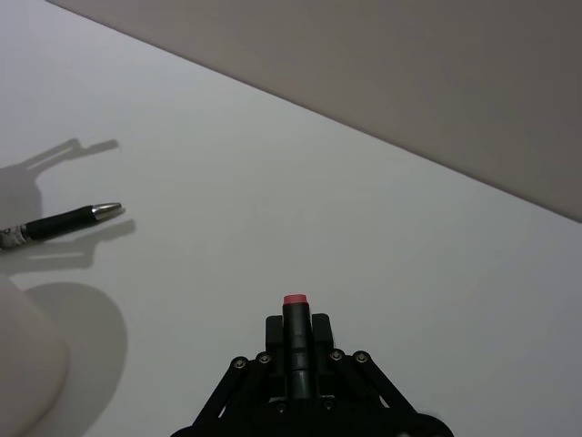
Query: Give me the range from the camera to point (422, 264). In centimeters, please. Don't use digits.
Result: Twenty-one centimetres.
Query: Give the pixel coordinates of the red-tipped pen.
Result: (293, 312)
